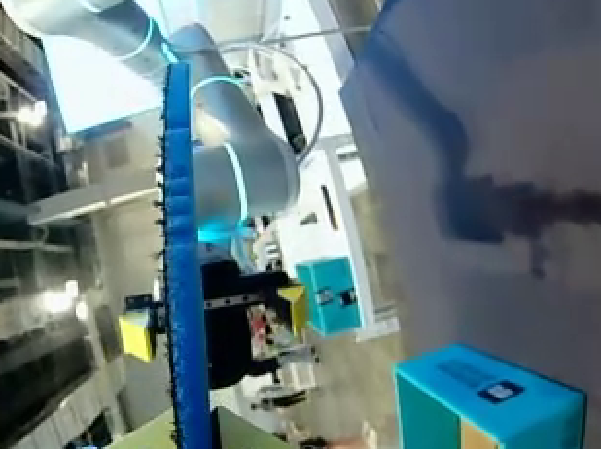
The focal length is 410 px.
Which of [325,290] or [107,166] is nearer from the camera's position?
[325,290]

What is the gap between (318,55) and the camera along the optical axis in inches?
116.54

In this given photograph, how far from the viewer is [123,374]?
7.266m

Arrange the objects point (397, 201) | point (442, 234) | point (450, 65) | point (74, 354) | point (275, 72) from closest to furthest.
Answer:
point (450, 65) → point (442, 234) → point (397, 201) → point (275, 72) → point (74, 354)

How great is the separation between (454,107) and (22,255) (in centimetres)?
718.6

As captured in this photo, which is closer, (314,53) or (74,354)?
(314,53)

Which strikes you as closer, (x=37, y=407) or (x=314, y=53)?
(x=314, y=53)

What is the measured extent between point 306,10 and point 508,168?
2.771 m

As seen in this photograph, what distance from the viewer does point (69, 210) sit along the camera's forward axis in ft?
20.287

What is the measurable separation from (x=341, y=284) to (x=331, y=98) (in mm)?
1842

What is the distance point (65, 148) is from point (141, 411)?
5476mm

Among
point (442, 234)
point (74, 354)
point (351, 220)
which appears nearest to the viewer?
point (442, 234)

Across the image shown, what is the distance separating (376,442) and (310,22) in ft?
13.747

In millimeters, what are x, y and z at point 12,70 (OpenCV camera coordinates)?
(-5028, -2981, 5777)

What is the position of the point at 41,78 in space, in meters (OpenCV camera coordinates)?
(-4.795, -2.969, 6.441)

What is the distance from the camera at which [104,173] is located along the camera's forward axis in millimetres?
6671

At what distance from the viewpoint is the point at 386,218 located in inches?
39.59

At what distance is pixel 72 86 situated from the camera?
1.744 meters

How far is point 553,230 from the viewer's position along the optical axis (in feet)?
1.434

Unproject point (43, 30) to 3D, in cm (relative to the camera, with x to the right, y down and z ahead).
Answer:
(-27.1, -22.8, 35.8)

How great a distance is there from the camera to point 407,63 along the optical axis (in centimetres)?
68.8

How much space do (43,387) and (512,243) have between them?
7370 millimetres

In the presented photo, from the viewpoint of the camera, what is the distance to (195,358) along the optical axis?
0.251 feet
